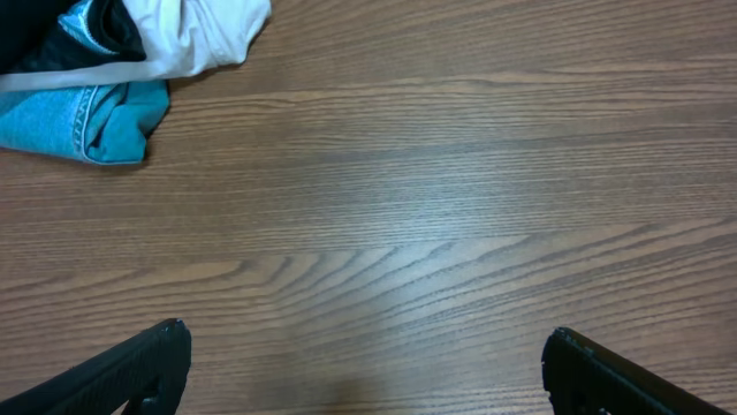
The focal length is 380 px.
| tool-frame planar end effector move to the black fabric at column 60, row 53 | 25 cm left; 5 cm up |
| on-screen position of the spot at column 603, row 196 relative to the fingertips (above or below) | above |
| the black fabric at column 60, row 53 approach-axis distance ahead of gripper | 25 cm |
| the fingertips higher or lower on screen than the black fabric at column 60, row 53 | lower |
